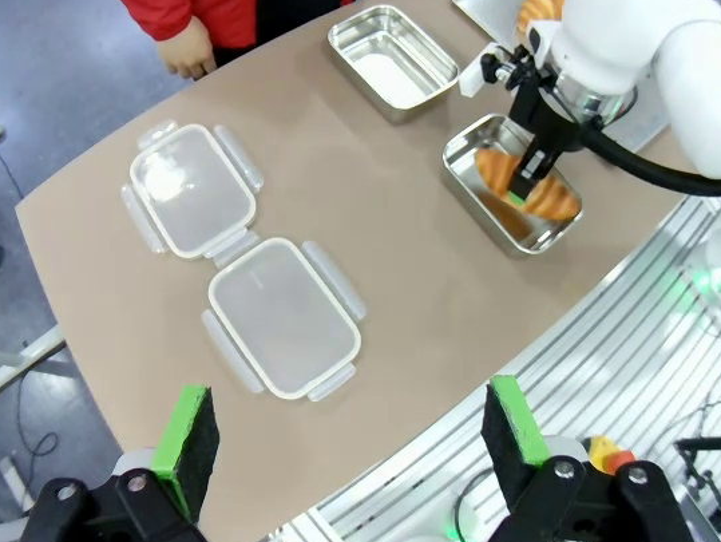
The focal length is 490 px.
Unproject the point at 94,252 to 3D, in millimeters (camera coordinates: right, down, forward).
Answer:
(-369, -24, 604)

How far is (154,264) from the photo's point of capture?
1.982 ft

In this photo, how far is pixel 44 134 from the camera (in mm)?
1636

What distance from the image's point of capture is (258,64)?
697 millimetres

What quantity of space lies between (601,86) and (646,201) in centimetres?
40.3

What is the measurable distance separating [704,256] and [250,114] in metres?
0.860

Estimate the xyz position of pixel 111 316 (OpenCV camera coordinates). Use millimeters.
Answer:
(-328, 62, 582)

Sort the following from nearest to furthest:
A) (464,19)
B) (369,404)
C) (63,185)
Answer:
(369,404), (63,185), (464,19)

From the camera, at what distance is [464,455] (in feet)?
2.247

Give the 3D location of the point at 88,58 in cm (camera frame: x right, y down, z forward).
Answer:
(-118.9, -92.8, 175.1)

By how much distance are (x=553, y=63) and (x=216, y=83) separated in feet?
1.652

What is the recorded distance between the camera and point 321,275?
2.007ft

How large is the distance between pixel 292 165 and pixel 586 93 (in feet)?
1.324

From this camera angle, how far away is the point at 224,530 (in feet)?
1.704

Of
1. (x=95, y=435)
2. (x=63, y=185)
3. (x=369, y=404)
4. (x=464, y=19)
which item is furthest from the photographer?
(x=95, y=435)

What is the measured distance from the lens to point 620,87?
0.352m

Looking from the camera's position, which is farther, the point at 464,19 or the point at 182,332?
the point at 464,19

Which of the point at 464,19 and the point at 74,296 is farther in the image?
the point at 464,19

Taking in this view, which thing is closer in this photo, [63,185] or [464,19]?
[63,185]

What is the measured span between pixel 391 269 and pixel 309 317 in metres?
0.120

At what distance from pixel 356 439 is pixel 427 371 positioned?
0.120 m

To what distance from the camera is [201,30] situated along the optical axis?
0.682 m

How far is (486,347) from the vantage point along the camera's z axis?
596mm
